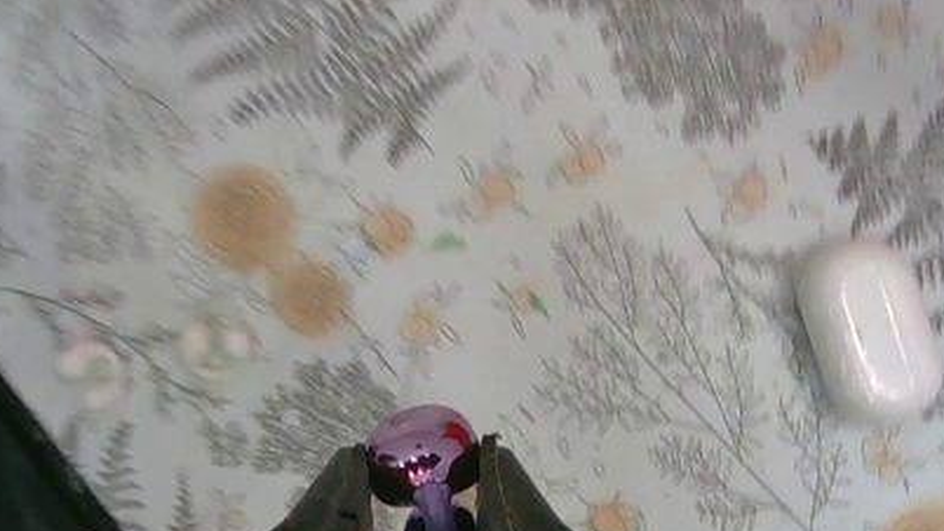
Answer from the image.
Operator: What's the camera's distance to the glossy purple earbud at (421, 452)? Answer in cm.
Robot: It's roughly 13.8 cm from the lens.
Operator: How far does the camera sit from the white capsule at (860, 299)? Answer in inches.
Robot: It's 12.5 in away.
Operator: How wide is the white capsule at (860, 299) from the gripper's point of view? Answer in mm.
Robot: That'd be about 39 mm.
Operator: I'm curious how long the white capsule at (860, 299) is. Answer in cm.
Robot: It's about 6.3 cm long.
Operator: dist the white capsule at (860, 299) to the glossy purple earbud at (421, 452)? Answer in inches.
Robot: ~9.3 in
